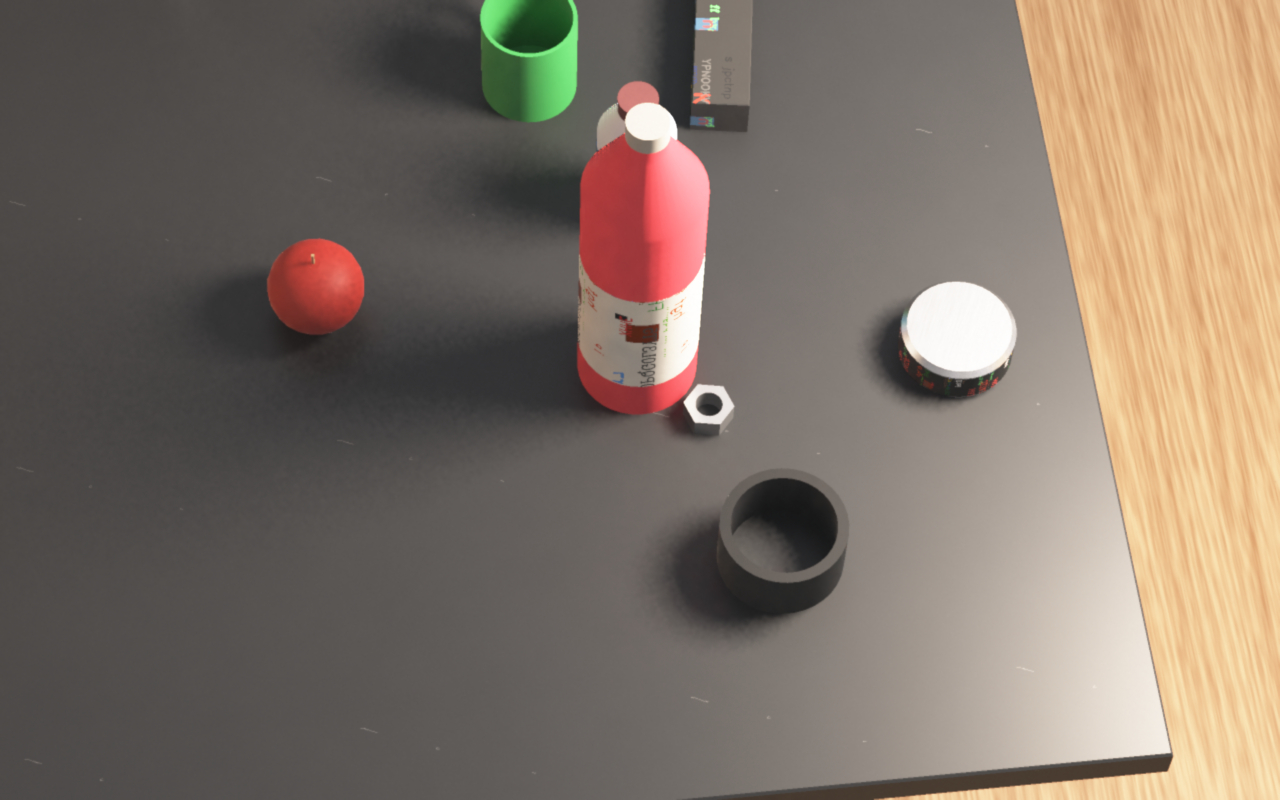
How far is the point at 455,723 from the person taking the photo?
2412 mm

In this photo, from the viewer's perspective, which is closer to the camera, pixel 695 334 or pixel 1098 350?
pixel 695 334

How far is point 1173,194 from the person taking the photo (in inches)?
141.37

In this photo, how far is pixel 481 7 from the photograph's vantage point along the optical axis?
2.724 meters

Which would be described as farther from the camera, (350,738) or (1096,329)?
(1096,329)

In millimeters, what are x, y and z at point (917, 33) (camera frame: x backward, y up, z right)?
(-2722, 288, 218)

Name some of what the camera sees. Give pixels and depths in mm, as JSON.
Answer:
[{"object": "bottle", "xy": [641, 266], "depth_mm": 2367}, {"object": "can", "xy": [956, 338], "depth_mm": 2540}]

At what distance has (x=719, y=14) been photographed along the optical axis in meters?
2.681

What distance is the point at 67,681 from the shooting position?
2.420 m

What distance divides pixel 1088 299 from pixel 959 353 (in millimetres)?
1017

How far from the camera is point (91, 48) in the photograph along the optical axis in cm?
269.5

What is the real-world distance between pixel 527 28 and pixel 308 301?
1.025ft

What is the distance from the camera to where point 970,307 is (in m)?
2.554

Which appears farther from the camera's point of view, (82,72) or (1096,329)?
(1096,329)

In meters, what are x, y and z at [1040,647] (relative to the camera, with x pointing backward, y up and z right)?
(-2.453, -0.175, 0.284)

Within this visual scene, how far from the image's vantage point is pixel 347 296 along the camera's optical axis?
2.528 m

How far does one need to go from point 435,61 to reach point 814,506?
0.493 meters

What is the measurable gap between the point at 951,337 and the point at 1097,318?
39.39 inches
